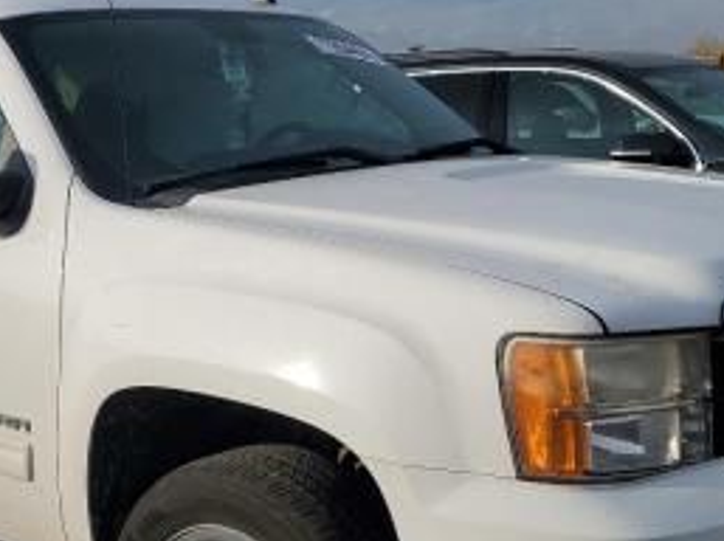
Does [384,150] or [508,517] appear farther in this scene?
[384,150]

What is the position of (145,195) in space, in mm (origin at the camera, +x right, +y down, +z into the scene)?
(-522, -181, 3585)

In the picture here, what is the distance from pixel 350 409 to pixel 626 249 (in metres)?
0.64

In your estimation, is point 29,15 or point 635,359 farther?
point 29,15

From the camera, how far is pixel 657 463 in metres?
2.83

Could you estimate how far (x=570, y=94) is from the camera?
7.93 m

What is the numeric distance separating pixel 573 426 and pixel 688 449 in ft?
0.84

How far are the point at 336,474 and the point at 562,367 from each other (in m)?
0.56

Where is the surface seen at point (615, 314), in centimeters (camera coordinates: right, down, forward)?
(46, 8, 279)

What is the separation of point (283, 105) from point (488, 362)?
1611 mm

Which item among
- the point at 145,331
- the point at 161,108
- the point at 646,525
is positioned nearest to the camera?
the point at 646,525

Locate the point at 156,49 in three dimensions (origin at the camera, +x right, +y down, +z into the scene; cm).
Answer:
(-56, -61, 411)

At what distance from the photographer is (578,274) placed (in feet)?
9.60

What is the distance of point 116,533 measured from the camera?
11.9ft

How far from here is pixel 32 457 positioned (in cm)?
360

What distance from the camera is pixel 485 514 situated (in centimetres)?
278

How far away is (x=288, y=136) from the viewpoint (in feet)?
13.4

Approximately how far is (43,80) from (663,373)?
5.92ft

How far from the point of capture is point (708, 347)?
9.45 feet

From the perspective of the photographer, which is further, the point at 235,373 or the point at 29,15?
the point at 29,15

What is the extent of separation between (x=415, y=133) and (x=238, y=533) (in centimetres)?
164

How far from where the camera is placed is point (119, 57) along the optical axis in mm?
4017

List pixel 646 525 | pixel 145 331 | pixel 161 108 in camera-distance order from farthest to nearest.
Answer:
pixel 161 108 → pixel 145 331 → pixel 646 525
